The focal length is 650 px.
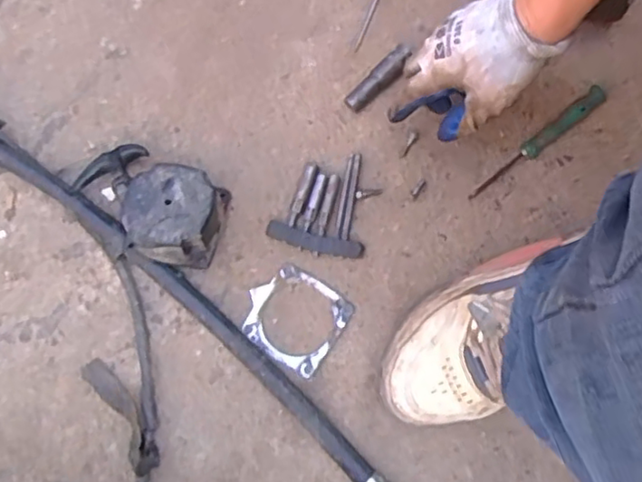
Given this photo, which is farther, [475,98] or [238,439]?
[238,439]

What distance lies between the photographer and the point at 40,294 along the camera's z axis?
63.7 centimetres

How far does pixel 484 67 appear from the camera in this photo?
19.32 inches

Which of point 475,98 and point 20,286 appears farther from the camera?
point 20,286

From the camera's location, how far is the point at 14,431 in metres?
0.61

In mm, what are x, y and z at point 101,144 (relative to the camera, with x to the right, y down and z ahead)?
(-216, -95, 652)

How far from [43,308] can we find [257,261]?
211mm

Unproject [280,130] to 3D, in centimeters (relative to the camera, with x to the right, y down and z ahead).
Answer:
(-3.9, -10.6, 62.7)

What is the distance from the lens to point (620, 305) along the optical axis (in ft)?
0.50

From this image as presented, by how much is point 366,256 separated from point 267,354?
128 millimetres

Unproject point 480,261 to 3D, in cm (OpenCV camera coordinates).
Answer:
(14.8, 1.9, 59.3)

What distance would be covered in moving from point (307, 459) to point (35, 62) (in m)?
0.48

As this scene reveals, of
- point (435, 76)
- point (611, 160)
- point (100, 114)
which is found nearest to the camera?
point (435, 76)

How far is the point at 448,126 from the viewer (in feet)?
1.82

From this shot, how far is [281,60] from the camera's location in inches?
25.14

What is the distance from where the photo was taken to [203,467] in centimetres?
59.3

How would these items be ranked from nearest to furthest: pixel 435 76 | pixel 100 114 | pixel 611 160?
pixel 435 76 < pixel 611 160 < pixel 100 114

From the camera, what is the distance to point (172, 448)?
0.60 metres

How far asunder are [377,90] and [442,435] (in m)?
0.33

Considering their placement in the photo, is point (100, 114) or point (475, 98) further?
point (100, 114)

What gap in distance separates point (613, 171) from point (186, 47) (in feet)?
1.41

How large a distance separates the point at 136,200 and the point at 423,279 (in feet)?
0.88

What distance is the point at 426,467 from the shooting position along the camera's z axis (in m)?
0.57
